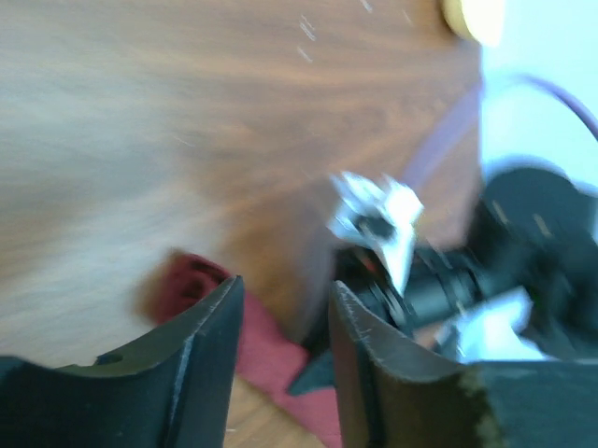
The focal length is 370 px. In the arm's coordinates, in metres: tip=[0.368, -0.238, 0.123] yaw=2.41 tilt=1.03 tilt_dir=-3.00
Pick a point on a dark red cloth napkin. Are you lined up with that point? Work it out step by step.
Dark red cloth napkin: pixel (268, 363)
Spot straight below the gripper: (154, 249)
Gap right in the picture ≈ 0.072 m
Gap up in the picture ≈ -0.092 m
Picture right, in the arm's axes = (cos(yaw), sin(yaw)) = (cos(2.41), sin(2.41)) = (-0.744, 0.668)
Picture up, in the arm's axes = (-sin(yaw), cos(yaw)) = (-0.668, -0.744)
Move = gap right × picture right + gap up × picture up = 0.072 × (-0.744, 0.668) + (-0.092) × (-0.668, -0.744) = (0.008, 0.117) m
Target = tip + move = (0.368, -0.238) + (0.008, 0.117) = (0.376, -0.121) m
Length of the move = √(0.008² + 0.117²) = 0.117 m
Lined up (within 0.02 m)? 0.117 ≥ 0.02, so no
